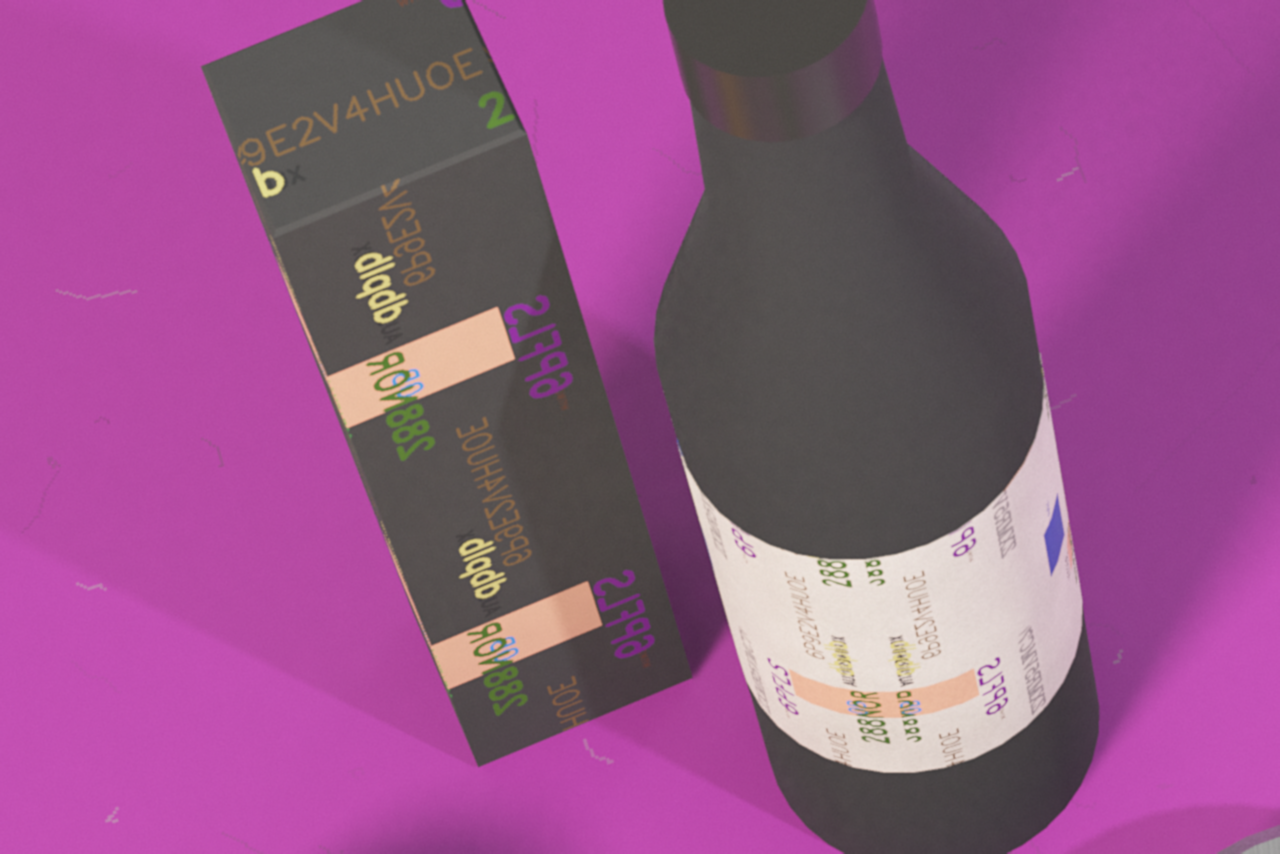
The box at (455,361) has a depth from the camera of 89.6cm.
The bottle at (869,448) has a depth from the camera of 85.9cm.
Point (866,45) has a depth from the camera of 80.1cm.
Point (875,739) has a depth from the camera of 93.8cm.
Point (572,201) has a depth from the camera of 106.4cm.
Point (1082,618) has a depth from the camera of 96.0cm.
